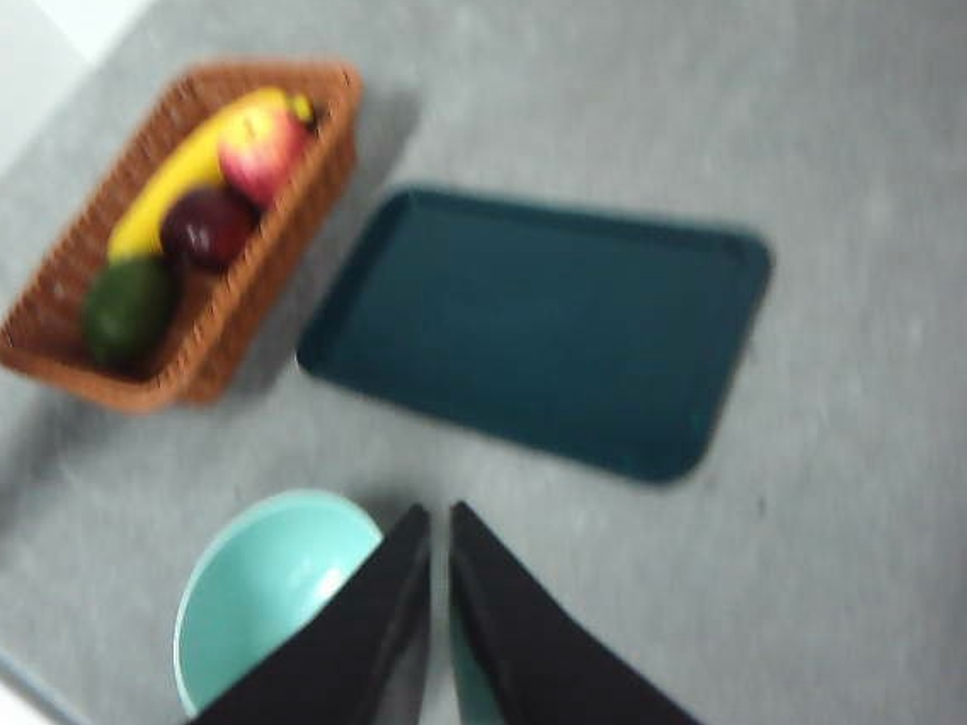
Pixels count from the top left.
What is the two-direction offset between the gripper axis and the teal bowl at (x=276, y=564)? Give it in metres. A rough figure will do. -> 0.09 m to the left, 0.20 m down
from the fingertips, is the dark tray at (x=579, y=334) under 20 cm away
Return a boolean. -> false
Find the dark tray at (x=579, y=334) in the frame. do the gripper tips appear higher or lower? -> lower
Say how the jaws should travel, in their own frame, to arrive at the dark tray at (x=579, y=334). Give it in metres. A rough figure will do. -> 0.08 m to the right, 0.08 m down, 0.31 m forward
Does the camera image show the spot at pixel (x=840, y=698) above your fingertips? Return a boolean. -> false
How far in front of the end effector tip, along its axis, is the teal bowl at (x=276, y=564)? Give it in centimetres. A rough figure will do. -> ~25 cm
